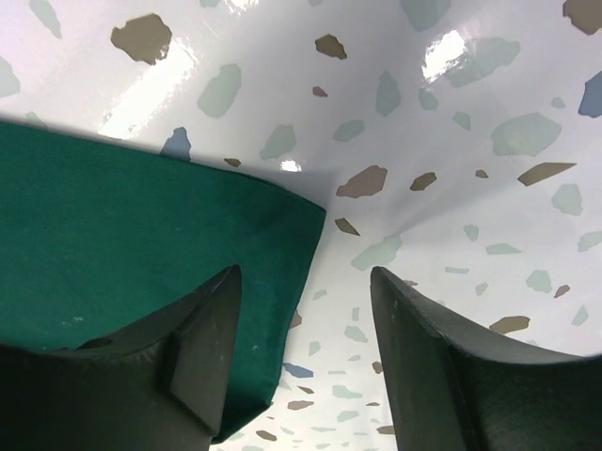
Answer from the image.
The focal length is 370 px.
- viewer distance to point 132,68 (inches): 5
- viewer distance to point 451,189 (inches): 6
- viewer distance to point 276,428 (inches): 11
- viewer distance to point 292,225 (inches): 6
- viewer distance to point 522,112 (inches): 5
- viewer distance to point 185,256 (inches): 7
